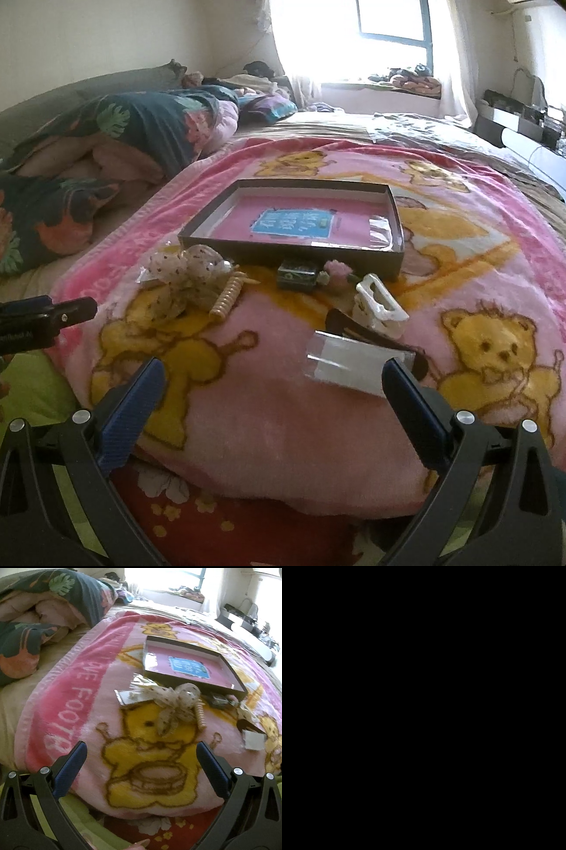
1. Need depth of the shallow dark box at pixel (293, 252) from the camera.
0.316 m
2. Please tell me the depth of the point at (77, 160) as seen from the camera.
0.538 m
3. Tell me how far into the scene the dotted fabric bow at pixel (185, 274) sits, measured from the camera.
0.288 m
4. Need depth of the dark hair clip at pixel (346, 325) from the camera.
0.231 m
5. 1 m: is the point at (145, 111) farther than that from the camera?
No
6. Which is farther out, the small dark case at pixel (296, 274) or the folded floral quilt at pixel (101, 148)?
The folded floral quilt
